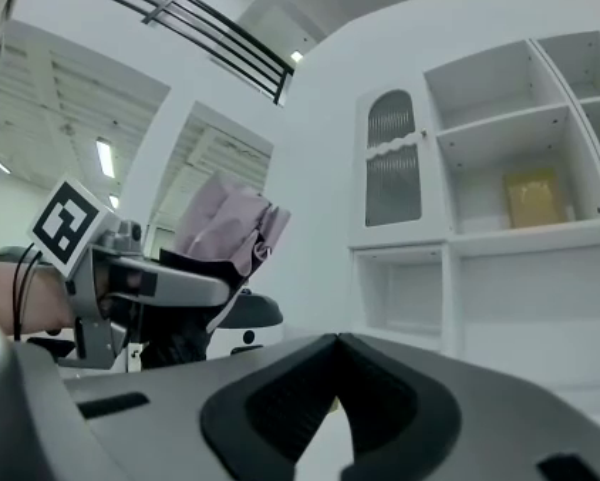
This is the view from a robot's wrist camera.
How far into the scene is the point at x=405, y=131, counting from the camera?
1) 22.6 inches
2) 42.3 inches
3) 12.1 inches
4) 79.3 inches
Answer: 1
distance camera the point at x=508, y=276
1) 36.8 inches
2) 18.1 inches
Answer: 2
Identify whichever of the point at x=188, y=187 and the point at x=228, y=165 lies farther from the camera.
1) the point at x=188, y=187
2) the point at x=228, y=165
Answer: 1
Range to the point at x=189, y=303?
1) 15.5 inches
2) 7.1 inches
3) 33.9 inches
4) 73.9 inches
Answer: 2
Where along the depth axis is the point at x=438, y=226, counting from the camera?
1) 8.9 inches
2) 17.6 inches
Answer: 2
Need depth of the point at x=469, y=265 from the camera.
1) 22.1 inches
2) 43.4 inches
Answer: 1
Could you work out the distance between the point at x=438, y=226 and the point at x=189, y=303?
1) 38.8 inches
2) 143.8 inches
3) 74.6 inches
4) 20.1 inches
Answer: 4
